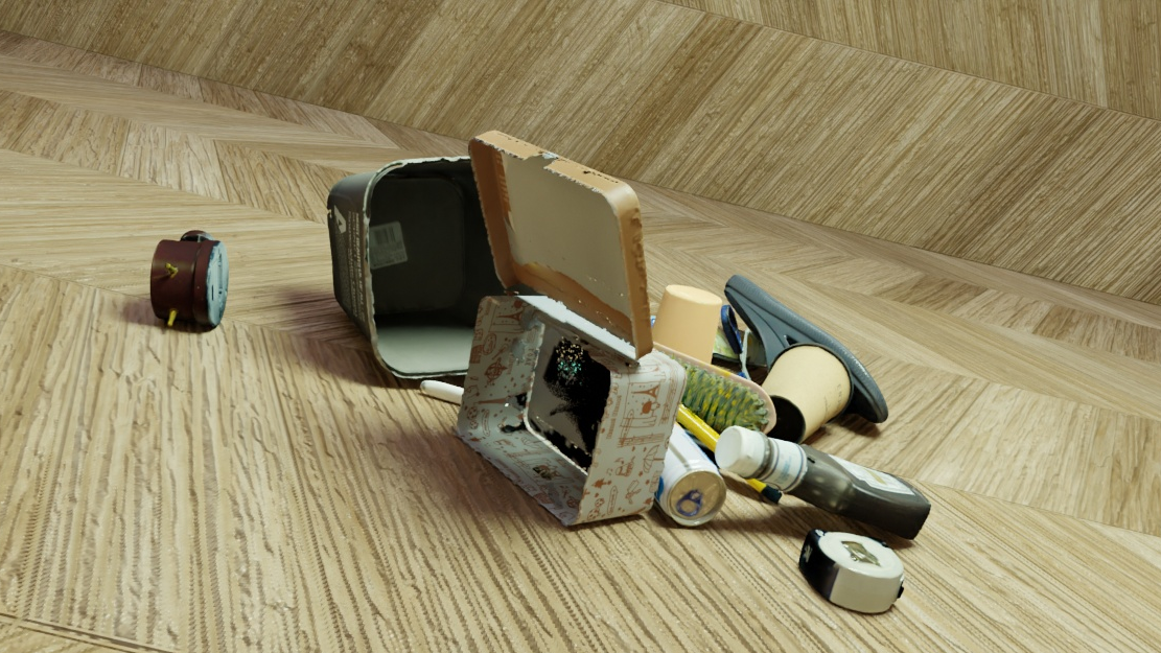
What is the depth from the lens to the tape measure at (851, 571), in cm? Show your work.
Edge pixels: (799, 568), (903, 568)
True size parallel to the image plane ≈ 7.6 cm
Size in the image = 903 - 799 = 104 px
Focal length ≈ 960 px
Depth = focal length · true size / size in the image = 960 · 7.6 / 104 = 70.2 cm
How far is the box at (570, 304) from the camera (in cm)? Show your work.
Edge pixels: (580, 163), (562, 523)
True size parallel to the image plane ≈ 27.0 cm
Size in the image = √((580 - 562)² + (523 - 163)²) = 360 px
Depth = focal length · true size / size in the image = 960 · 27.0 / 360 = 72.0 cm
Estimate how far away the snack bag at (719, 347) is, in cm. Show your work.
Edge pixels: (653, 324), (764, 353)
True size parallel to the image plane ≈ 14.3 cm
Size in the image = √((764 - 653)² + (353 - 324)²) = 115 px
Depth = focal length · true size / size in the image = 960 · 14.3 / 115 = 119.4 cm
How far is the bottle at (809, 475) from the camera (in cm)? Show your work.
Edge pixels: (718, 444), (928, 516)
True size parallel to the image plane ≈ 17.9 cm
Size in the image = √((928 - 718)² + (516 - 444)²) = 222 px
Depth = focal length · true size / size in the image = 960 · 17.9 / 222 = 77.4 cm
